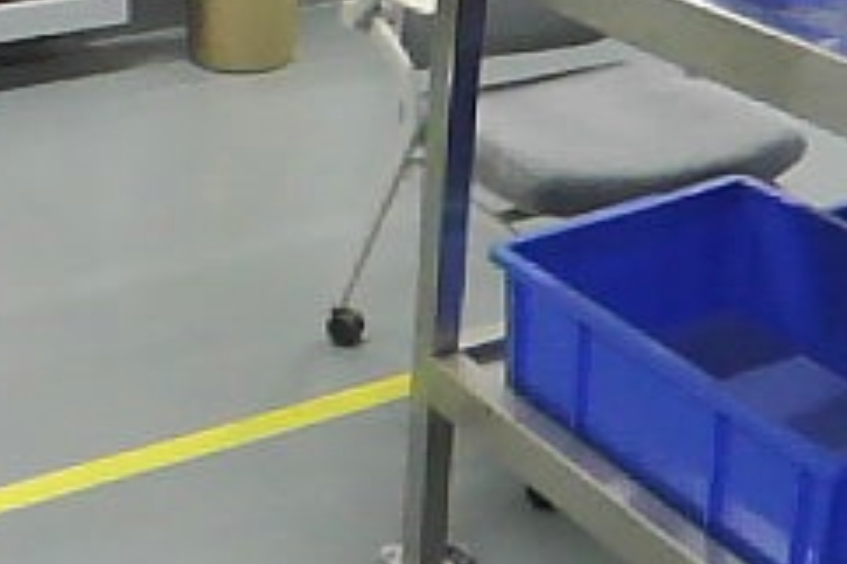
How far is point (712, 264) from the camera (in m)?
1.96
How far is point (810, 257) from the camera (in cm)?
187.1
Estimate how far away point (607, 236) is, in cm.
183.9
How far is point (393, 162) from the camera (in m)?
2.43
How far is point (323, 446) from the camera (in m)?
2.50
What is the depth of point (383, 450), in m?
2.52
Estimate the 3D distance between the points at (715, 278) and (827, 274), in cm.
15.9
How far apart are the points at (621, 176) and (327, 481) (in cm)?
59.2
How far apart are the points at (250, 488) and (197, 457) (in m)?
0.14
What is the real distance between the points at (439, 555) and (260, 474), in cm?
34.8
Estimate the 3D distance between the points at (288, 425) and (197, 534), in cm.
29.8
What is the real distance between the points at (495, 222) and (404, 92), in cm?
23.8
